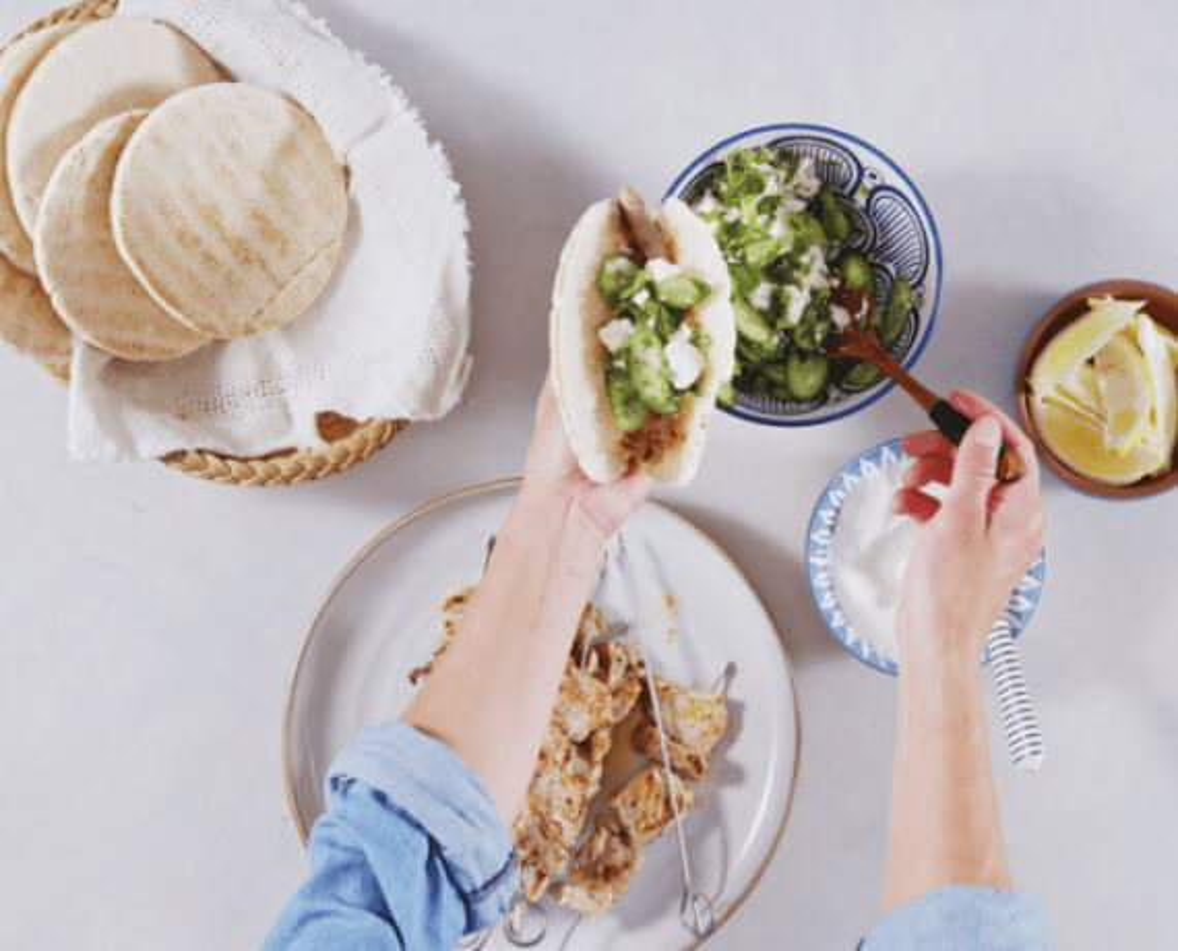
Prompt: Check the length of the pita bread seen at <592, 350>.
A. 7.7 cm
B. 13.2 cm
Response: B.

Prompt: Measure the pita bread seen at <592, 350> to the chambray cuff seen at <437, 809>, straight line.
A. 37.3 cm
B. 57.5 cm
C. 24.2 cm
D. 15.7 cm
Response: C.

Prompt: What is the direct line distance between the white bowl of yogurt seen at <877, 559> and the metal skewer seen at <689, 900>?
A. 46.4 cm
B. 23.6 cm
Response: B.

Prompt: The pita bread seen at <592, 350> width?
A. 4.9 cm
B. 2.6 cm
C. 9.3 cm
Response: C.

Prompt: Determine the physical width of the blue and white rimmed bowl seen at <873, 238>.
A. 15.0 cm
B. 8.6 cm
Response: A.

